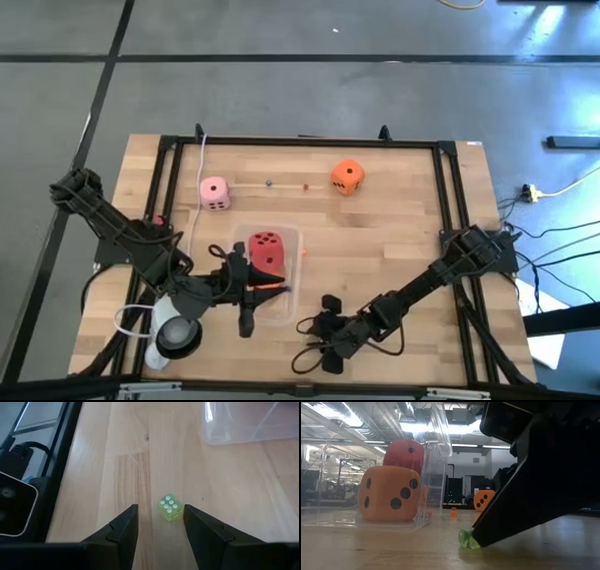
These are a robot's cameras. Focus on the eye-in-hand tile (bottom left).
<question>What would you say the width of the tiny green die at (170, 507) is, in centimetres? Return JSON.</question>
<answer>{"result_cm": 1.5}</answer>
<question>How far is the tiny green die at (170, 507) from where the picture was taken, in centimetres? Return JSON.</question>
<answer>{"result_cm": 11.1}</answer>
